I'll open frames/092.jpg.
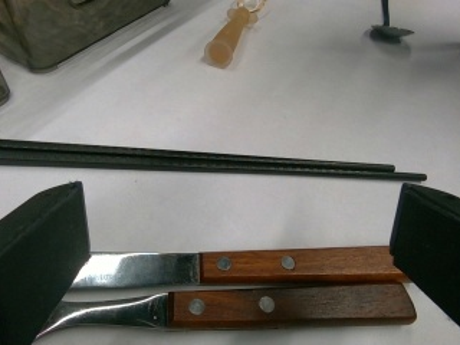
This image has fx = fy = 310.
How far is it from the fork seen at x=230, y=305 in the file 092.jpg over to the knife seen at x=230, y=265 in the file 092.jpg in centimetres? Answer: Around 1.6 cm.
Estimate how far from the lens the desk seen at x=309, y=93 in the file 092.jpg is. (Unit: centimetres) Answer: Around 22.7 cm.
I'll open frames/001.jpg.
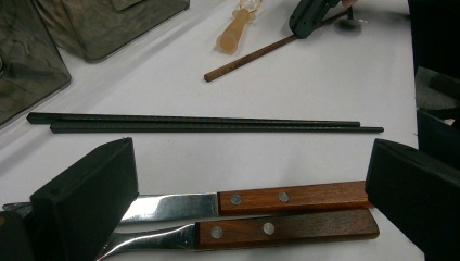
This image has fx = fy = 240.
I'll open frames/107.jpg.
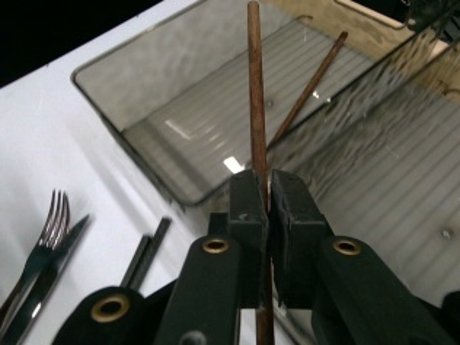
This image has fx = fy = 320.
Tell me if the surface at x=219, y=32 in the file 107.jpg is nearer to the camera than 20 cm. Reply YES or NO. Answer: NO.
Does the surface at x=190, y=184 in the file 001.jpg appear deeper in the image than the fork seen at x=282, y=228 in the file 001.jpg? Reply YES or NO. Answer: YES.
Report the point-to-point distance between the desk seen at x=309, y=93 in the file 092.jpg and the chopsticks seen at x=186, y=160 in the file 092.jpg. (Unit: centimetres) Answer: Around 11.3 cm.
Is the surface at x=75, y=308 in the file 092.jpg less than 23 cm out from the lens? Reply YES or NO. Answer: YES.
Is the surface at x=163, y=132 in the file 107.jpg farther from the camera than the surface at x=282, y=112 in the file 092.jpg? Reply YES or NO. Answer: YES.
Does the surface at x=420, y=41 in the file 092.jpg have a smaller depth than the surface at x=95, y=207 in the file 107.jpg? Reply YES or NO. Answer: NO.
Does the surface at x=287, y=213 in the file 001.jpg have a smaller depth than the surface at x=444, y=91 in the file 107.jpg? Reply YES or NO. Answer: YES.
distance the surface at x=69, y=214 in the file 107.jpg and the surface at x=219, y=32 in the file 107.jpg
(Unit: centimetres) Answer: Around 21.1 cm.
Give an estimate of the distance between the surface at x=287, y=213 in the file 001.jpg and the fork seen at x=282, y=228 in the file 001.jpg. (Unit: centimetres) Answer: Around 1.1 cm.
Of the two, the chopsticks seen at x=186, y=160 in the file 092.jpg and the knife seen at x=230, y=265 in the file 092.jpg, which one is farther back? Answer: The chopsticks.
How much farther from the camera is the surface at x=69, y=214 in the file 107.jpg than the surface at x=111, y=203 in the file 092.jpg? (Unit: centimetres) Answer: 10.6 cm.
